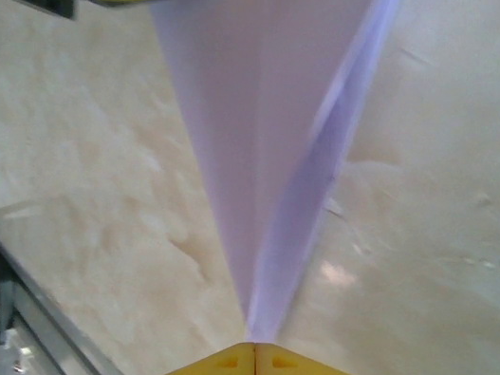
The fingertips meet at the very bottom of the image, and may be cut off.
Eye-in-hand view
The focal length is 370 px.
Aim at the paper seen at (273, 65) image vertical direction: up
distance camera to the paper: 11 cm
